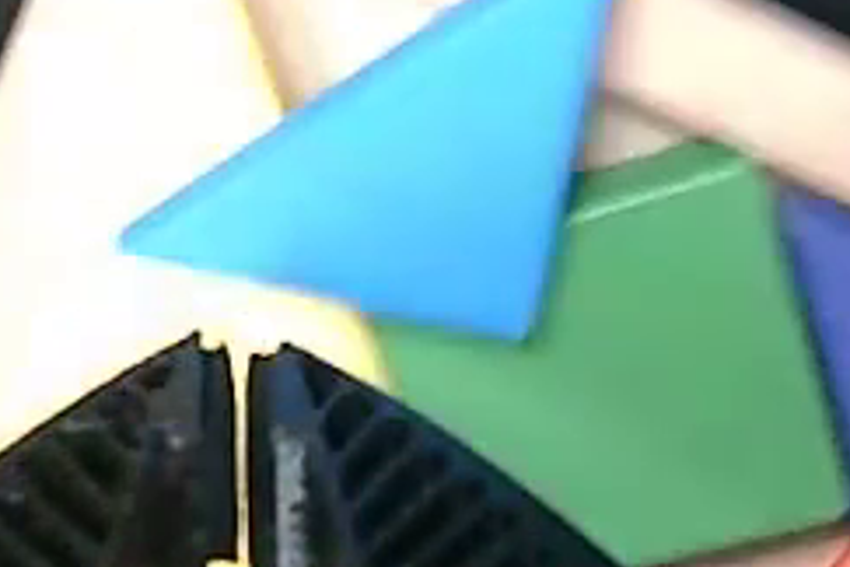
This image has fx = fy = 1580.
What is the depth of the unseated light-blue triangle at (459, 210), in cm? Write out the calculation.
Real size: about 2.8 cm
Edges: (363, 66), (538, 328)
Apparent size = sqrt((538 - 363)^2 + (328 - 66)^2) = 315 px
Distance from the camera = focal length * real size / apparent size = 1580 * 2.8 / 315 = 14.0 cm
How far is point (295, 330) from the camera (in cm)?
15.2
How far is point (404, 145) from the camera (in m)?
0.14
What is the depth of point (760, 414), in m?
0.14
